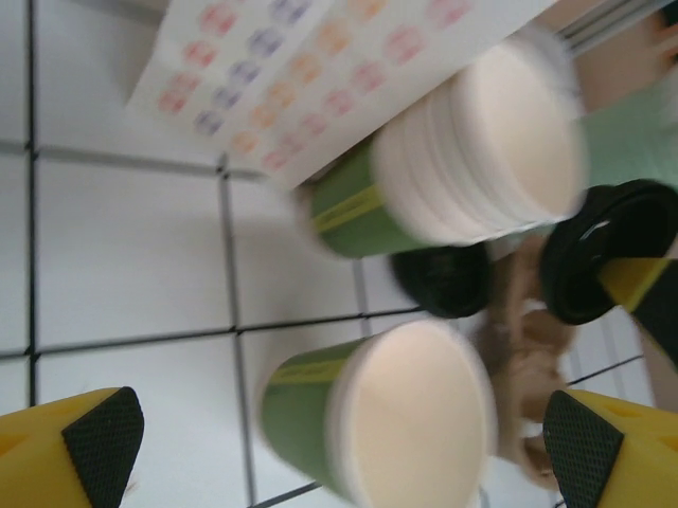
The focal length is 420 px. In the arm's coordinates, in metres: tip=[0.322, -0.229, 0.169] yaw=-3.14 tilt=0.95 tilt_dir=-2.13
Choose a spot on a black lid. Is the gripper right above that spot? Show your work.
Black lid: pixel (446, 279)
Spot straight below the gripper: (155, 393)
Gap right in the image ~ 0.211 m
Gap up in the image ~ 0.089 m
Image right, in the arm's axes = (cos(yaw), sin(yaw)) = (cos(-3.14), sin(-3.14)) = (-1.000, -0.002)
Image up, in the arm's axes = (-sin(yaw), cos(yaw)) = (0.002, -1.000)
Move = gap right * image right + gap up * image up = 0.211 * (-1.000, -0.002) + 0.089 * (0.002, -1.000) = (-0.211, -0.089) m
Goal = tip + move = (0.322, -0.229) + (-0.211, -0.089) = (0.111, -0.318) m
Length of the move = sqrt((-0.211)**2 + (-0.089)**2) = 0.229 m
Lined up (within 0.02 m)? 0.229 >= 0.02, so no
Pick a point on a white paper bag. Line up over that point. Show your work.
White paper bag: pixel (281, 84)
Spot straight below the gripper: (155, 393)
Gap right in the image ~ 0.022 m
Gap up in the image ~ 0.153 m
Image right, in the arm's axes = (cos(yaw), sin(yaw)) = (cos(-3.14), sin(-3.14)) = (-1.000, -0.002)
Image up, in the arm's axes = (-sin(yaw), cos(yaw)) = (0.002, -1.000)
Move = gap right * image right + gap up * image up = 0.022 * (-1.000, -0.002) + 0.153 * (0.002, -1.000) = (-0.022, -0.153) m
Goal = tip + move = (0.322, -0.229) + (-0.022, -0.153) = (0.300, -0.382) m
Length of the move = sqrt((-0.022)**2 + (-0.153)**2) = 0.155 m
Already lined up (within 0.02 m)? 0.155 >= 0.02, so no
